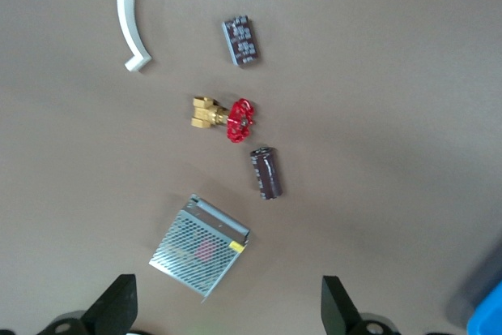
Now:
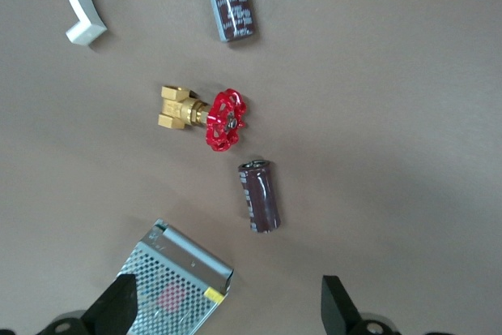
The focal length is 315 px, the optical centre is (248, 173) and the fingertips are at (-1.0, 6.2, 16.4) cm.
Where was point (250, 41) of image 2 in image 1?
[255, 63]
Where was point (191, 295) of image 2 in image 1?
[220, 247]
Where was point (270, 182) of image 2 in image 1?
[273, 162]
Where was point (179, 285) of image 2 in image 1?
[211, 240]
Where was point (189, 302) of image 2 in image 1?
[218, 253]
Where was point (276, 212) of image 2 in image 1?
[279, 184]
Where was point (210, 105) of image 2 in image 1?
[228, 110]
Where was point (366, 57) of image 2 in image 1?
[340, 69]
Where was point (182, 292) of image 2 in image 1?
[213, 245]
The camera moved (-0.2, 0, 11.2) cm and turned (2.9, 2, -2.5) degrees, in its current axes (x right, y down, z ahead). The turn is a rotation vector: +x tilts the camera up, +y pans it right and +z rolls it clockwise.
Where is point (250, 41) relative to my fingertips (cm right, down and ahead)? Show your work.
In image 1: (255, 63)
Lens distortion: small
Corrected for the turn = (255, 63) rotated by (-2.9, -2, 2.5) degrees = (248, 81)
Disparity in y = 81 - 41 = 40 px
Pixels from centre = 81 - 173 = -92 px
Depth = (focal length * move down - pixels from centre * move ahead) / disparity = (315 * 0 - (-92) * 11.2) / 40 = (0 - (-1030.4)) / 40 = 1030.4 / 40 = 25.8 cm
Right of the camera = (x - centre x) * depth / focal length = (250 - 248) * 25.8 / 315 = 0.2 cm
Down from the camera = (y - centre y) * depth / focal length = (41 - 173) * 25.8 / 315 = -10.8 cm
Offset = (right, down, depth) - fingertips = (0.2, -10.8, 25.8) - (-1.0, 6.2, 16.4) = (1.2, -17.0, 9.4) cm
Between the fingers? no
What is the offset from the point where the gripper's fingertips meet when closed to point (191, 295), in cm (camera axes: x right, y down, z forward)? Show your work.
In image 1: (220, 247)
Lens distortion: small
Corrected for the turn = (220, 247) rotated by (-2.9, -2, 2.5) degrees = (205, 263)
Disparity in y = 263 - 295 = -32 px
Pixels from centre = 263 - 173 = 90 px
Depth = (focal length * move down - pixels from centre * move ahead) / disparity = (315 * 0 - 90 * 11.2) / (-32) = (0 - 1008) / (-32) = -1008 / (-32) = 31.5 cm
Right of the camera = (x - centre x) * depth / focal length = (191 - 248) * 31.5 / 315 = -5.7 cm
Down from the camera = (y - centre y) * depth / focal length = (295 - 173) * 31.5 / 315 = 12.2 cm
Offset = (right, down, depth) - fingertips = (-5.7, 12.2, 31.5) - (-1.0, 6.2, 16.4) = (-4.7, 6.0, 15.1) cm
Between the fingers? no
